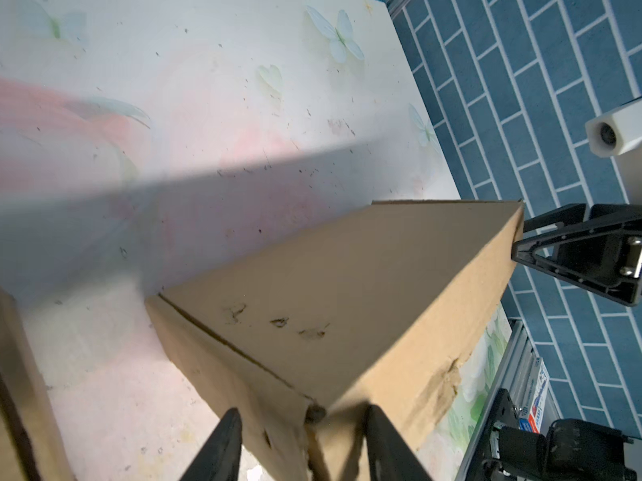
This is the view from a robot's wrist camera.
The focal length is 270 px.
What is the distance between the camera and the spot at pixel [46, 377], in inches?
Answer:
5.8
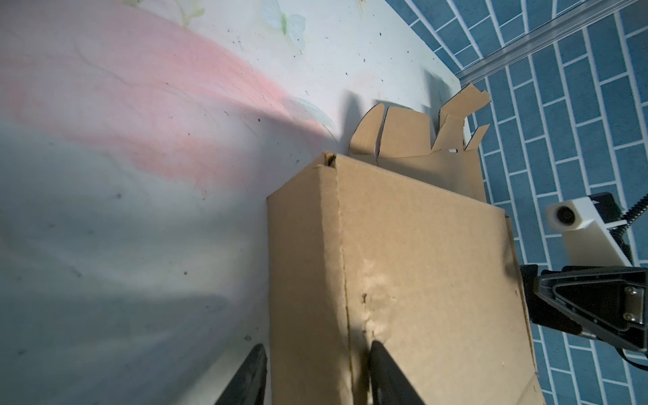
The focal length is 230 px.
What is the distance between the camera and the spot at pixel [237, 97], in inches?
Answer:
5.1
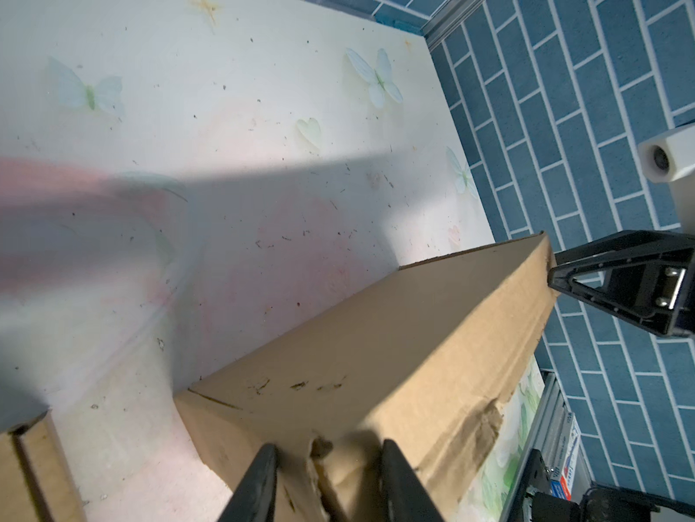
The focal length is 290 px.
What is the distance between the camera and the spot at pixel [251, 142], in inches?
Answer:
11.1
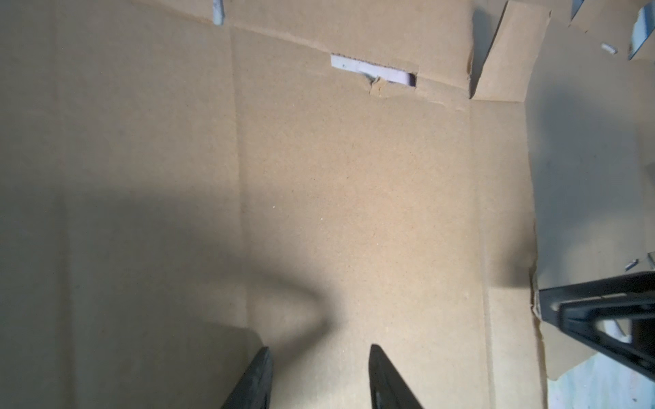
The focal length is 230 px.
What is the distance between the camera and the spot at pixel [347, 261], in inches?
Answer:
4.7
